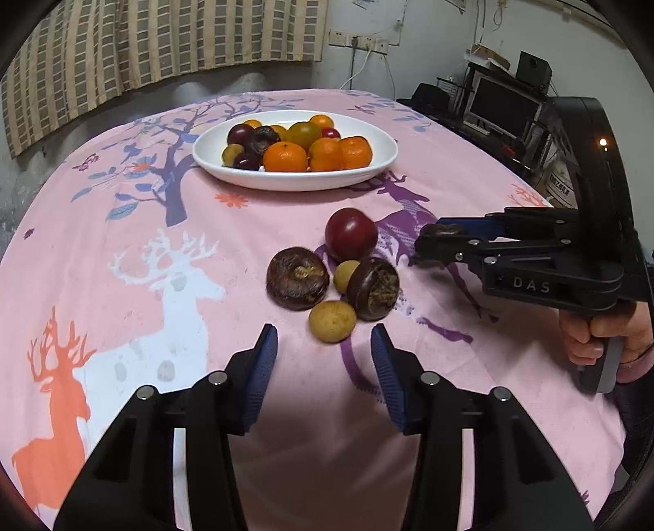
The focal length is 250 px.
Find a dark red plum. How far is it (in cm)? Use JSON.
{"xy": [351, 233], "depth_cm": 16.4}
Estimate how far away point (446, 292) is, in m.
0.177
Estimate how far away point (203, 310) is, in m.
0.149
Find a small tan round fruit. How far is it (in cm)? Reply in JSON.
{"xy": [332, 321], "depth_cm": 13.3}
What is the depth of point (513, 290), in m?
0.096
